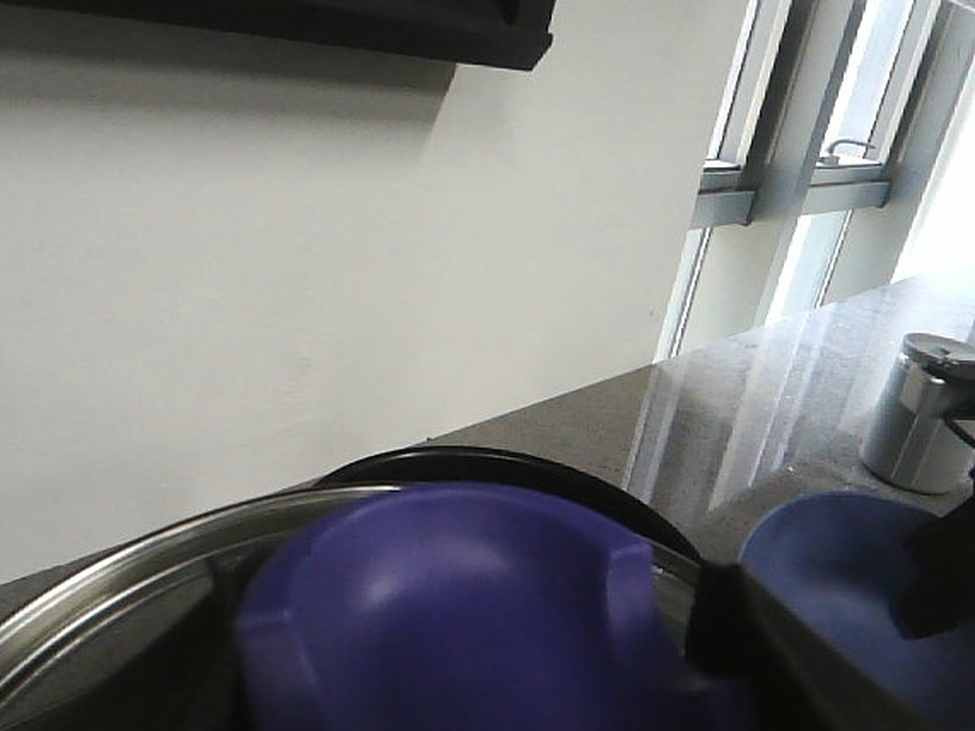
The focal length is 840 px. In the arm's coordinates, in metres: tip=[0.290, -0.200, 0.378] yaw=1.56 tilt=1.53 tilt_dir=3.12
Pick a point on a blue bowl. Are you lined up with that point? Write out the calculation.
Blue bowl: pixel (829, 554)
Going straight down, the gripper lands at: (495, 615)
Offset right in the picture: about 0.220 m
Offset up in the picture: about 0.306 m
Picture right, in the arm's axes = (cos(yaw), sin(yaw)) = (cos(1.56), sin(1.56)) = (0.011, 1.000)
Picture up, in the arm's axes = (-sin(yaw), cos(yaw)) = (-1.000, 0.011)
Move = offset right * picture right + offset up * picture up = 0.220 * (0.011, 1.000) + 0.306 * (-1.000, 0.011) = (-0.304, 0.223) m
Target = tip + move = (0.290, -0.200) + (-0.304, 0.223) = (-0.014, 0.023) m
Distance to move = sqrt((-0.304)^2 + 0.223^2) = 0.377 m
Lined up (within 0.02 m)? 0.377 >= 0.02, so no
